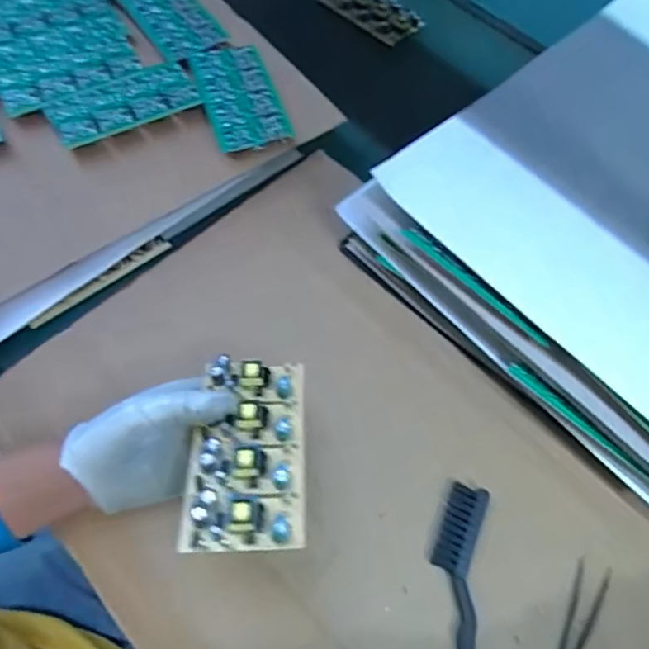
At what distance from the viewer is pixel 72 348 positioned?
48.0cm

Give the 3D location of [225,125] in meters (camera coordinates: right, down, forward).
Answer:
(-0.098, -0.200, 0.536)

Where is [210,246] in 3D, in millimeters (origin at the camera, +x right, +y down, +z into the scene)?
(-112, -78, 540)

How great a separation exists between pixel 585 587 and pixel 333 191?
15.88 inches

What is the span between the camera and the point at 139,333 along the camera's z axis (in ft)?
1.643

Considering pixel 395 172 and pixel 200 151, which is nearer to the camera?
pixel 395 172

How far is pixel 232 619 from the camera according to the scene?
40.7 centimetres

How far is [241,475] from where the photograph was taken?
0.361m

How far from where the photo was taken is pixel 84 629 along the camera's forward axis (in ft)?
1.676

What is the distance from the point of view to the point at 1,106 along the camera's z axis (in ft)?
1.745

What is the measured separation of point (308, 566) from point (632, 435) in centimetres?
26.0

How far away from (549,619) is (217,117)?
521 millimetres

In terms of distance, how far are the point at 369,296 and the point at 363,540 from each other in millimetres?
220

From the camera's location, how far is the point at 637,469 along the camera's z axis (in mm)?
400

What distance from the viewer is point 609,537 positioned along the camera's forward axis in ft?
1.364

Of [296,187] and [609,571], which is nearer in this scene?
[609,571]

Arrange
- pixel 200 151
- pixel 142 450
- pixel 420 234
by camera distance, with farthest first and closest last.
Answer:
pixel 200 151 → pixel 420 234 → pixel 142 450

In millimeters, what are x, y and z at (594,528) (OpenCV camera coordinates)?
(210, 158, 419)

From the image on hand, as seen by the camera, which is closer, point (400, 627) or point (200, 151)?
point (400, 627)

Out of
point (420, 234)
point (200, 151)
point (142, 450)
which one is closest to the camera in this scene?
point (142, 450)

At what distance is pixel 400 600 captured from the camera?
40.2 centimetres

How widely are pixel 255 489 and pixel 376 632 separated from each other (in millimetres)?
146

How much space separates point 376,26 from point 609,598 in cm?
73.1
